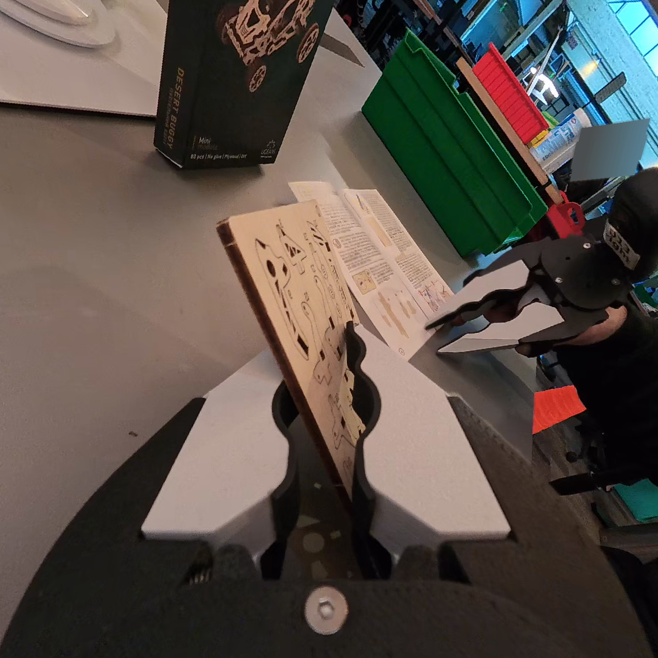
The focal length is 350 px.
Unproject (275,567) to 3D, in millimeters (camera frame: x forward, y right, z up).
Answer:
(133, -22, -96)

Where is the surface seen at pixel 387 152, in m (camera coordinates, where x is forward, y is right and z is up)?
(0.540, 0.084, 0.250)

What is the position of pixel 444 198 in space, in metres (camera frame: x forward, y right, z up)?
(0.513, 0.161, 0.178)

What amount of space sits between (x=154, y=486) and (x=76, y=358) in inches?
3.51

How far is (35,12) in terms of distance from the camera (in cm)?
20.5

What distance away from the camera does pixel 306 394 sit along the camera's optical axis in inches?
3.88

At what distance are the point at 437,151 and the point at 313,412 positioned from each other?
1.650 feet

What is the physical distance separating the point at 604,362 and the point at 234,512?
464mm

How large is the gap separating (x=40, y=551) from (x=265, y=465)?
8.2 cm

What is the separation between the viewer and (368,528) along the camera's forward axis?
0.239 feet

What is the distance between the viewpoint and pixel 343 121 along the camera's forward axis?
1.573 feet

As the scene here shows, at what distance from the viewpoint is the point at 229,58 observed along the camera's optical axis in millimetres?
196

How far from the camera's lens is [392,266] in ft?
1.14

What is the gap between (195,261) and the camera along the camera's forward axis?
19.4 cm

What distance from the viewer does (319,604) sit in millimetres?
47

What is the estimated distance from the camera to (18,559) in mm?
92

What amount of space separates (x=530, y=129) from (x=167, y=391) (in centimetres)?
199.9

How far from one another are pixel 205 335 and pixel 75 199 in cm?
8.3
